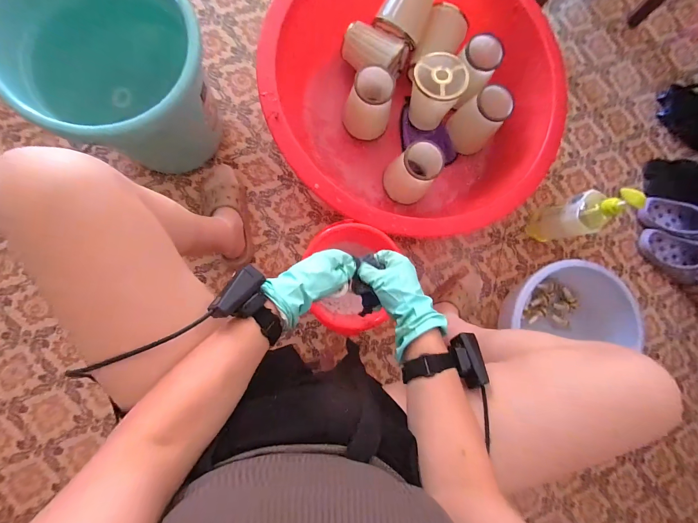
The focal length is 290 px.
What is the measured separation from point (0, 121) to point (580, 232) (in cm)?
144.3

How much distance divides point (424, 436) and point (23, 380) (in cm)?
92.8

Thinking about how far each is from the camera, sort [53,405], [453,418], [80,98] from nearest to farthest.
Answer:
1. [453,418]
2. [80,98]
3. [53,405]

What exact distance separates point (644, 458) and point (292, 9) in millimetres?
1614

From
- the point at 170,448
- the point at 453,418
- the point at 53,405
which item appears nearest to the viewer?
the point at 170,448

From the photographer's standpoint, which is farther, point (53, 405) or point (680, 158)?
point (680, 158)

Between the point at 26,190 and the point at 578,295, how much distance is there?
3.690 feet

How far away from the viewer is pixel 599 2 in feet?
3.226

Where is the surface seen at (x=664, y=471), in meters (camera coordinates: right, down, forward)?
(0.988, 0.659, 0.918)

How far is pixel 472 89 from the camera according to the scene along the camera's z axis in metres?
0.763

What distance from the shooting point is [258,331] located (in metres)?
0.356

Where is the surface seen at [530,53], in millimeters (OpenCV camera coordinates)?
(453, -521, 733)

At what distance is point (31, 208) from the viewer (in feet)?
0.898

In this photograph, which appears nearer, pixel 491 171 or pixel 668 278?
pixel 491 171

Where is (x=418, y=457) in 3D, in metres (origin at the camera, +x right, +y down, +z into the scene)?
(0.082, 0.231, 0.345)

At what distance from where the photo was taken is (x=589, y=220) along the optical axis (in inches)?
26.85

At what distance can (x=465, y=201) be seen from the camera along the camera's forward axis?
2.583 feet

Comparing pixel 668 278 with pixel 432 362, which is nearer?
pixel 432 362

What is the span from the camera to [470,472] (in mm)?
310

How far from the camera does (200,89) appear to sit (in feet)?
1.848

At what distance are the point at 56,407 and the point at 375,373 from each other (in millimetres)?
757

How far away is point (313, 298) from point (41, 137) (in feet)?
2.870

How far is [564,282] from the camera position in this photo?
0.867 m
